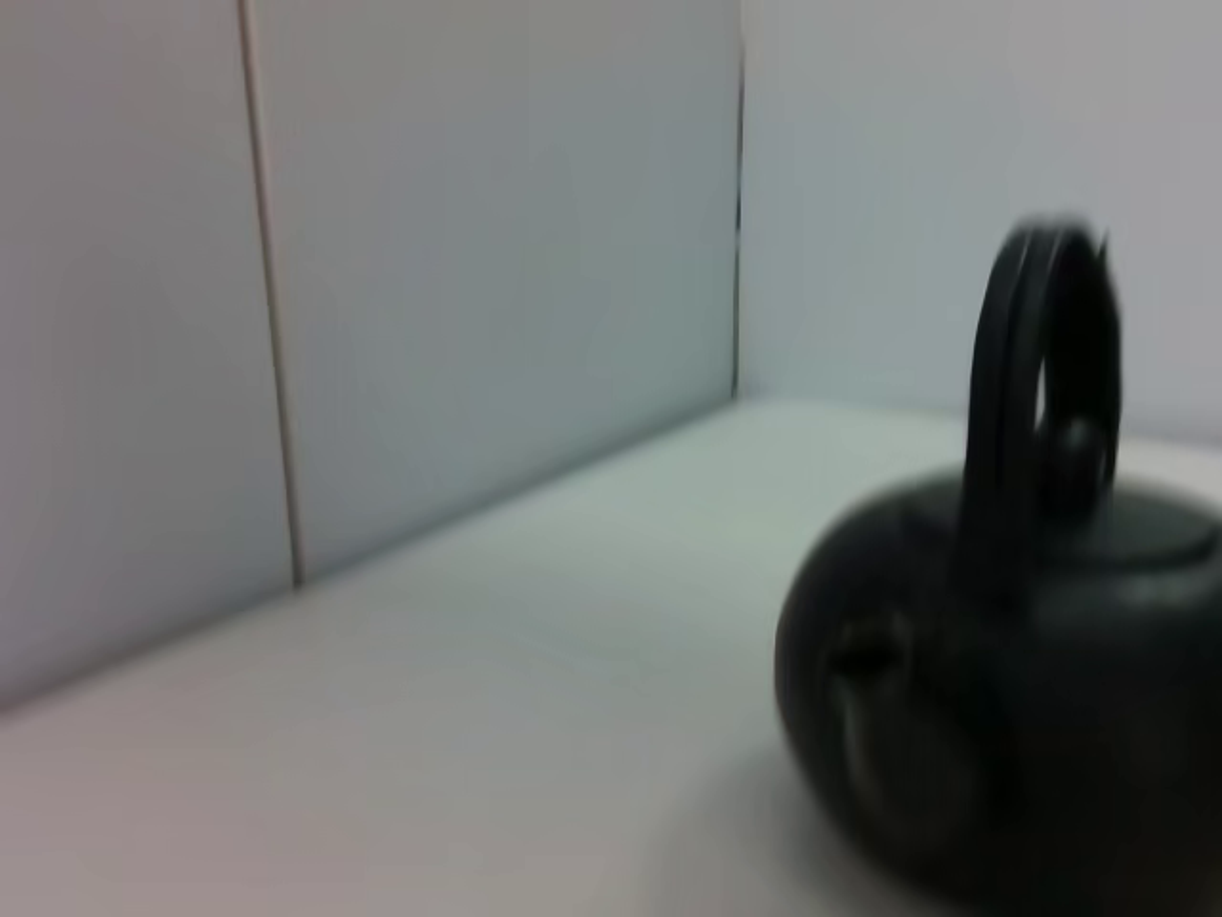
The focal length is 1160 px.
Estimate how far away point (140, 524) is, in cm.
41.7
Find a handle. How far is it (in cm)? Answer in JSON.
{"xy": [1024, 323], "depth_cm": 24.6}
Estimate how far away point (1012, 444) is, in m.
0.24
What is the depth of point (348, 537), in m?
0.50
